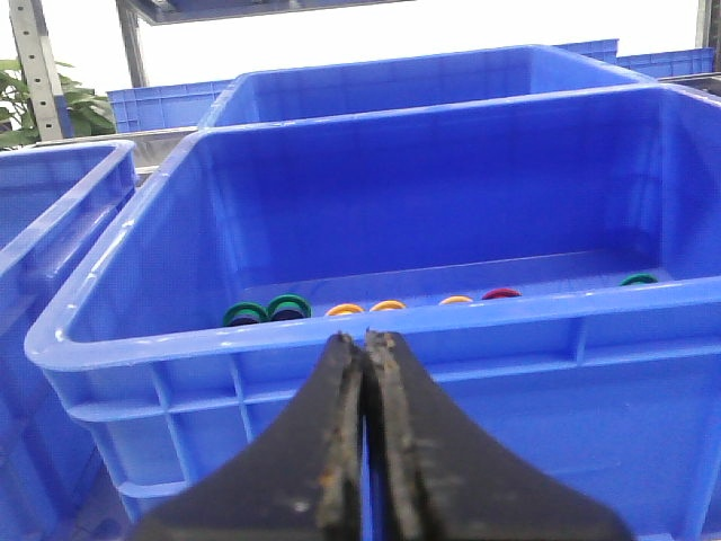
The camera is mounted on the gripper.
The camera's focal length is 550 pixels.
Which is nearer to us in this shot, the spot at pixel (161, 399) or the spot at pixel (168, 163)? spot at pixel (161, 399)
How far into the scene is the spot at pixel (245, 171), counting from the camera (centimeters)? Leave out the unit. 48.9
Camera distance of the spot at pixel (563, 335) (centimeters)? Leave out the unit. 21.4
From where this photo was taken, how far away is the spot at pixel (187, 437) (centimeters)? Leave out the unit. 22.5
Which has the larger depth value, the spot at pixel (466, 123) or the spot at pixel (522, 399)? spot at pixel (466, 123)
